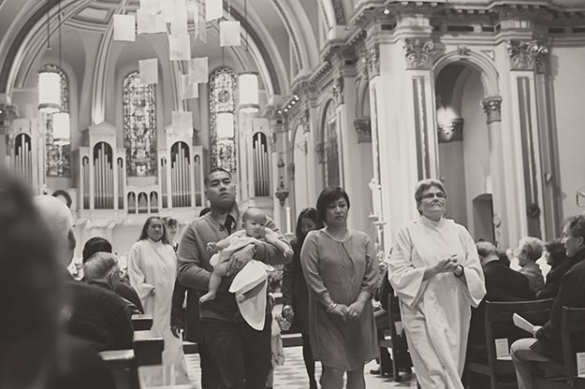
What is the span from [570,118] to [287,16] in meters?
8.24

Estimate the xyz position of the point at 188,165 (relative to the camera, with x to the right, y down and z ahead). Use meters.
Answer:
(-3.52, -1.00, 26.48)

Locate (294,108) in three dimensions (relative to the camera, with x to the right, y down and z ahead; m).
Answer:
(0.06, -2.52, 22.95)

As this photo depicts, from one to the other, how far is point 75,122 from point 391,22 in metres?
14.6

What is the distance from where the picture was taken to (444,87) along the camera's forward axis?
17.8 meters

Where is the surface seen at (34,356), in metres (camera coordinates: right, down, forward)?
(-0.22, 0.14, 0.67)

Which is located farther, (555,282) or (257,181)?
(257,181)

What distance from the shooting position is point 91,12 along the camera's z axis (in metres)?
24.8

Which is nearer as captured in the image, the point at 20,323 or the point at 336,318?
the point at 20,323

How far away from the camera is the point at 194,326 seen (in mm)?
4988

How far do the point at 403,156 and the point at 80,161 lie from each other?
1444 centimetres

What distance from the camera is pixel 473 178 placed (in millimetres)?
17359

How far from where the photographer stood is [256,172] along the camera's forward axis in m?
25.1

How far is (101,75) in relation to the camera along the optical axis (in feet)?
84.2

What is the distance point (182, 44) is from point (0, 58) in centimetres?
1295

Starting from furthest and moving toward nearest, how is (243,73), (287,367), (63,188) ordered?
(63,188), (243,73), (287,367)

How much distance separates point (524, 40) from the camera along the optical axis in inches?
587

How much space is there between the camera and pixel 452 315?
4844mm

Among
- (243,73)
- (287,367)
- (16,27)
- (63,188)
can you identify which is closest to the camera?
(287,367)

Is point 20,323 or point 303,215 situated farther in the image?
point 303,215

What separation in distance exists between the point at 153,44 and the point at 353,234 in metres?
22.5

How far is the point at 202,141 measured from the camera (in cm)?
2747

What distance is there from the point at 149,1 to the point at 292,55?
42.2ft
